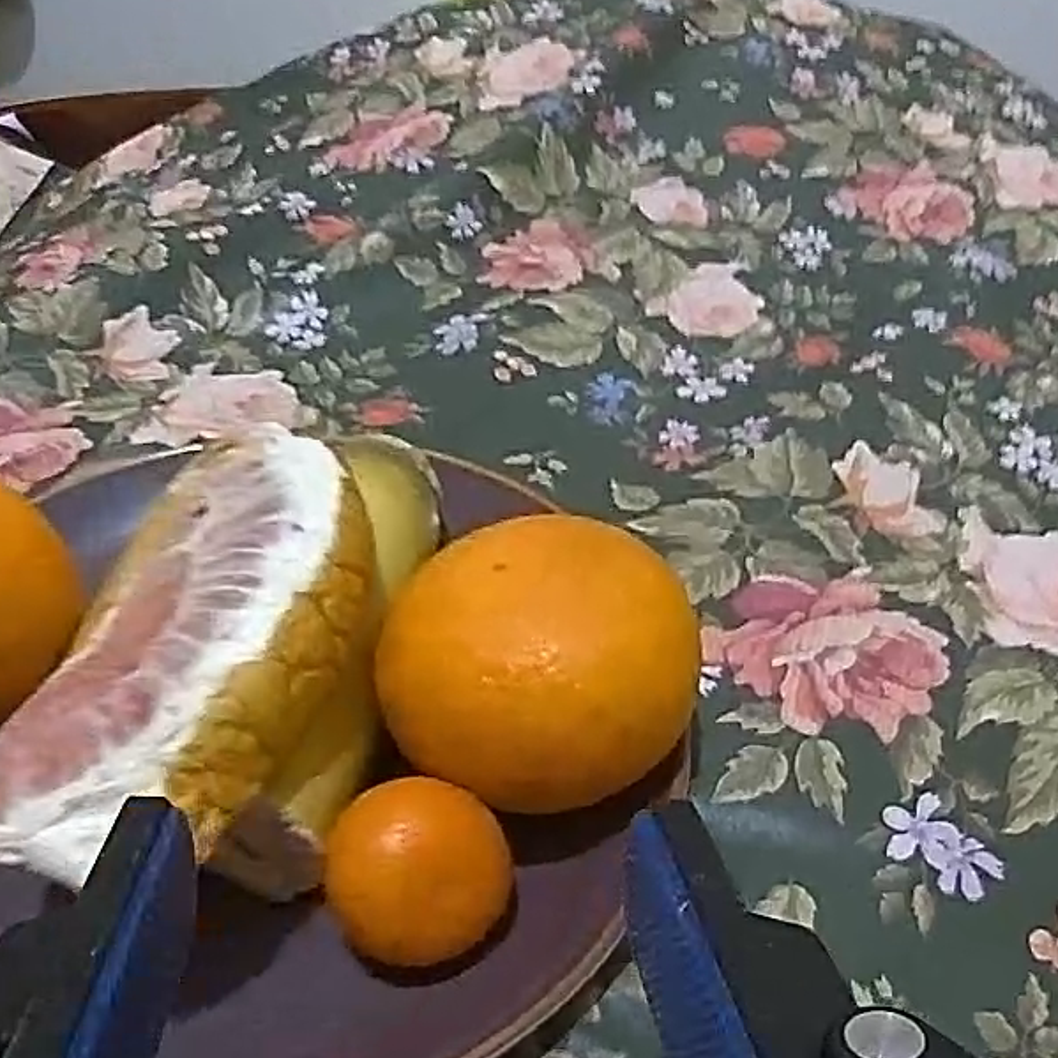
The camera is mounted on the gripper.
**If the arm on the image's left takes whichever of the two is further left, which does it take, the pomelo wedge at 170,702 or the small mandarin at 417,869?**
the pomelo wedge

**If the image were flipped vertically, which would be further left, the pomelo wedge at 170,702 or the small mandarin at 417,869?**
the pomelo wedge

